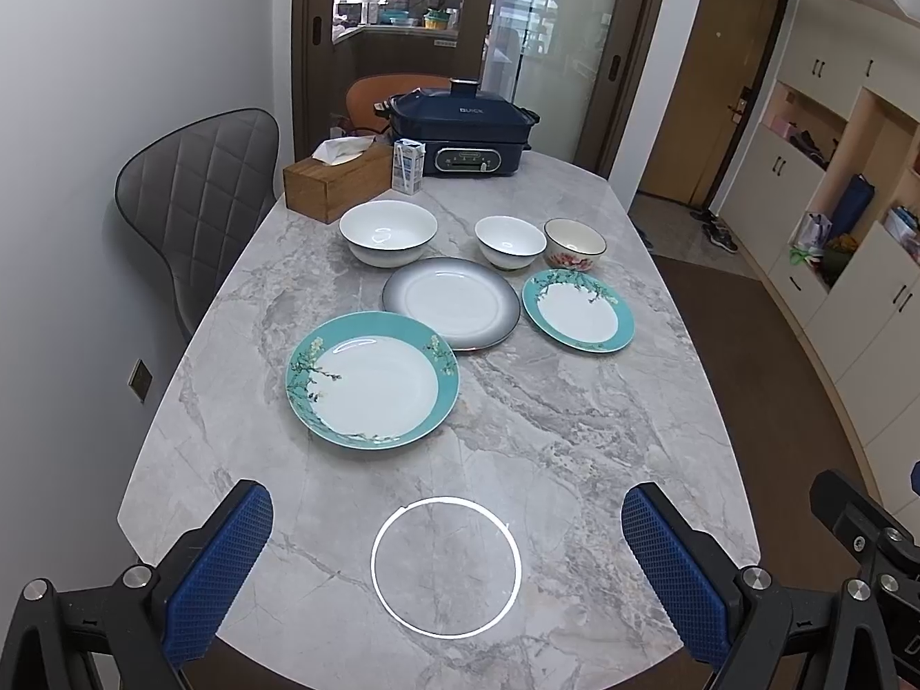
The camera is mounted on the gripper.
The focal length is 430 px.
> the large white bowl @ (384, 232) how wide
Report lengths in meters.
0.152 meters.
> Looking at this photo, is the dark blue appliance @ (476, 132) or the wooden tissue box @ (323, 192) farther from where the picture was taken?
The dark blue appliance.
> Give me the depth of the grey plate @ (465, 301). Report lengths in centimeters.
63.4 centimeters.
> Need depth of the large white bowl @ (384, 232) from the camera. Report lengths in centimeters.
71.5 centimeters.
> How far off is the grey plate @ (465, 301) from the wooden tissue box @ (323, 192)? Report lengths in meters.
0.326 meters.
